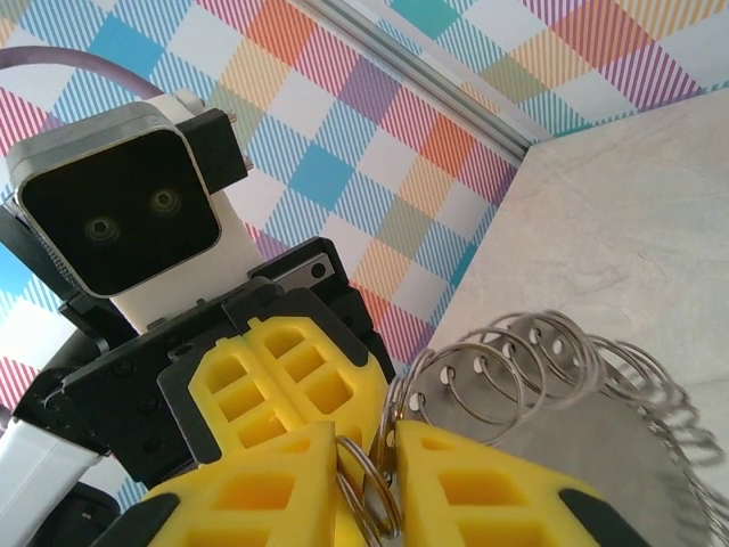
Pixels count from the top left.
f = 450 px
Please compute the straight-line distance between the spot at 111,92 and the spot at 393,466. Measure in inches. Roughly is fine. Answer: 30 inches
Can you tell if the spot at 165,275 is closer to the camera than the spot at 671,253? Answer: yes
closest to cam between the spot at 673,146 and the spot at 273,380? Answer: the spot at 273,380
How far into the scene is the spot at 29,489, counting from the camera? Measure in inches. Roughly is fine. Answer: 11 inches
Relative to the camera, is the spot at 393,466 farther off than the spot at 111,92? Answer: no
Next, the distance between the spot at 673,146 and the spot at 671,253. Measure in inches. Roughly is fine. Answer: 6 inches
